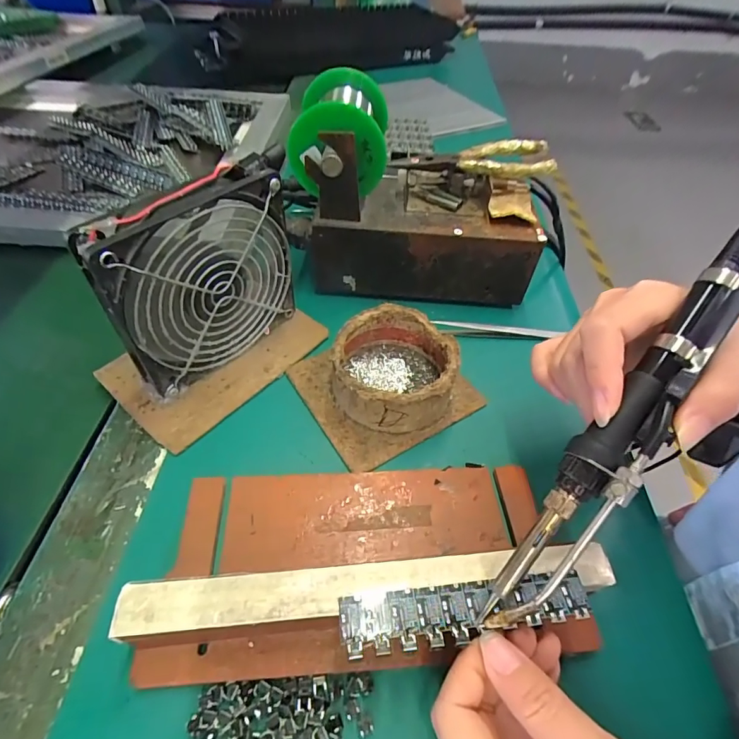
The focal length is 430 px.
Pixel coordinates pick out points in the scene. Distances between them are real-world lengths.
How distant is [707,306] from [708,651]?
7.00 inches

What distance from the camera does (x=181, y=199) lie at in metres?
0.234

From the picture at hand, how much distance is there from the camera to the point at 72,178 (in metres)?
0.470

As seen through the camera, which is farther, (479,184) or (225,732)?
(479,184)

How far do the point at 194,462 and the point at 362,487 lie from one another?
0.344 ft

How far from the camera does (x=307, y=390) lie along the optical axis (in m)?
0.309

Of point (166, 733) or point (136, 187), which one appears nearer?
point (166, 733)

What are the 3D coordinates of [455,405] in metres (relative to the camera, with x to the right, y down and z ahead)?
(0.060, 0.025, 0.305)

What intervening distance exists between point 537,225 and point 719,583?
25.2 centimetres

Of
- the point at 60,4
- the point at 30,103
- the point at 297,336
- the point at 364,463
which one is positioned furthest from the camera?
the point at 60,4

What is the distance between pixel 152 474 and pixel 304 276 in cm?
20.2

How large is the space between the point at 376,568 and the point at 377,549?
0.036 m

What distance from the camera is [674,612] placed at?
0.784 feet

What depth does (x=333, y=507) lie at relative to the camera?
0.249 m

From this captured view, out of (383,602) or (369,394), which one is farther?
(369,394)

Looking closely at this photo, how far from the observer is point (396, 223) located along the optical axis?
0.332 meters

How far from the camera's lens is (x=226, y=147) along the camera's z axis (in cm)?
51.1

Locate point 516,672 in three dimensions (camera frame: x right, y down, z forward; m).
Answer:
(0.056, 0.116, 0.166)

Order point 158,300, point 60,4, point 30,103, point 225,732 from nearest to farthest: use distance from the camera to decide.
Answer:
point 225,732 → point 158,300 → point 30,103 → point 60,4

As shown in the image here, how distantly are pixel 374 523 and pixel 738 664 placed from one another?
0.598ft

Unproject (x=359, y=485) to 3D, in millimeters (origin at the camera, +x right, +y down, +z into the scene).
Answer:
(-6, 69, 260)

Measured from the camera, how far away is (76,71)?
0.671 m

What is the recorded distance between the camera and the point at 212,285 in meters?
0.268
